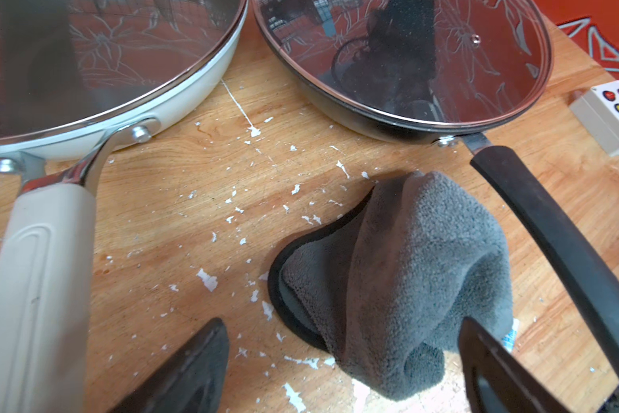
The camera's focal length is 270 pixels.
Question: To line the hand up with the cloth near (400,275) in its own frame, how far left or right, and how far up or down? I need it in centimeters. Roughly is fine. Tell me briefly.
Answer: Go 3 centimeters to the right and 2 centimeters down.

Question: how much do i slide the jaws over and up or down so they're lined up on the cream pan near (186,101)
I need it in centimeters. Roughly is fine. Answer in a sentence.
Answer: Pointing the fingers straight at the cream pan near (186,101) calls for a shift of 12 centimeters to the left and 4 centimeters up.

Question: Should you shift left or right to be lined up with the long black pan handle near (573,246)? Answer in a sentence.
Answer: To line up with the long black pan handle near (573,246), the gripper must shift right.

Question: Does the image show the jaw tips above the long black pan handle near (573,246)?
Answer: No.

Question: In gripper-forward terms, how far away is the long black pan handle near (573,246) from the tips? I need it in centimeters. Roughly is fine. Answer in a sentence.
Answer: Counting only the direction the gripper points, the long black pan handle near (573,246) is ahead of the jaw tips by 6 centimeters.

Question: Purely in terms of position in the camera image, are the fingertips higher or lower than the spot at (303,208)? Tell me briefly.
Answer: In the camera image, the fingertips appear lower than the spot at (303,208).

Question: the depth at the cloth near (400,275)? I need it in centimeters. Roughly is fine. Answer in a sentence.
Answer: The distance between the lens and the cloth near (400,275) is 15 centimeters.

